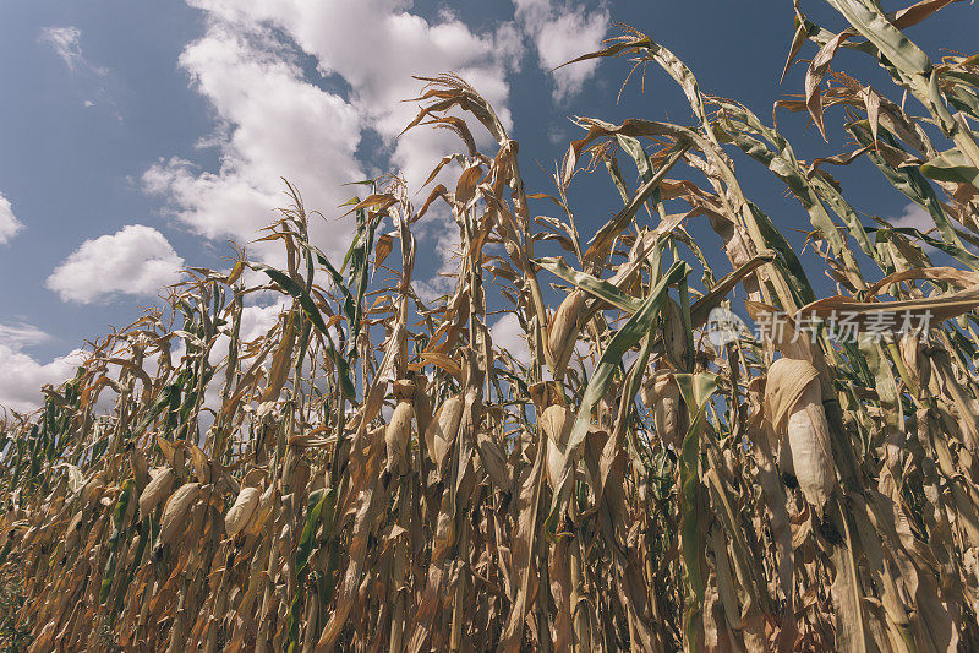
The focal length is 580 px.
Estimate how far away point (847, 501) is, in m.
0.90
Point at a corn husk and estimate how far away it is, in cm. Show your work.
Location: (802, 426)
Edge pixels: (783, 358), (821, 515)
Size in pixels = sqrt((821 - 783)^2 + (515 - 358)^2) = 162 px
Real size: about 24.0 cm
Depth = focal length * real size / size in pixels = 580 * 24.0 / 162 = 85.9 cm
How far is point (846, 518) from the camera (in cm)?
88.0
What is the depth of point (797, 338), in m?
0.95
